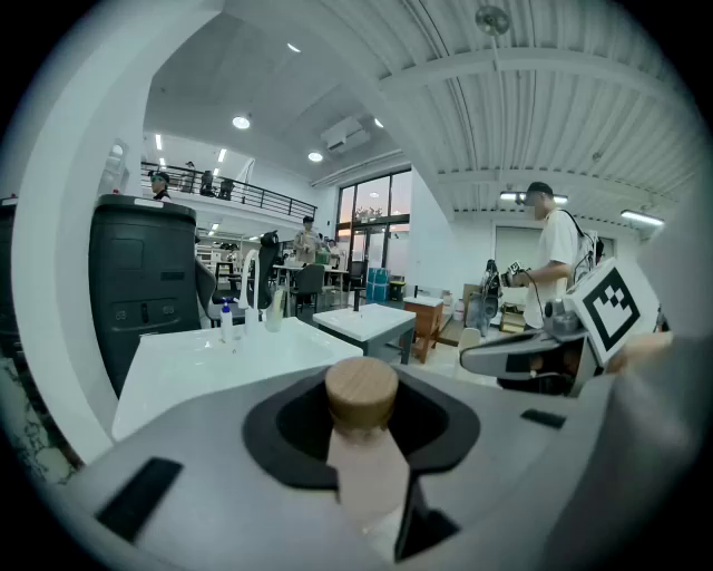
Depth ordering question: the spot at pixel [310, 149] in front of the wooden cap at [361, 393] relative to the camera? (yes/no)
=> no
What distance separates the spot at pixel [236, 249] from the camera in m? Digits only.
=> 4.49
For this image, determine the depth of the spot at pixel [250, 186]. (Unit: m) Digits only.
=> 4.57
Does the camera see the spot at pixel [224, 194] from a shorter distance than the spot at pixel [220, 301]? (yes/no)
=> no
Quick check: how far is the wooden cap at [361, 393] from the spot at pixel [220, 301] in m? Digits only.
=> 1.61
Where along the depth axis is the spot at pixel [371, 136], counting from the camera in m? Digits only.
=> 4.20
i need the depth for the spot at pixel [446, 138]
(Unit: m) Digits only.
=> 1.57
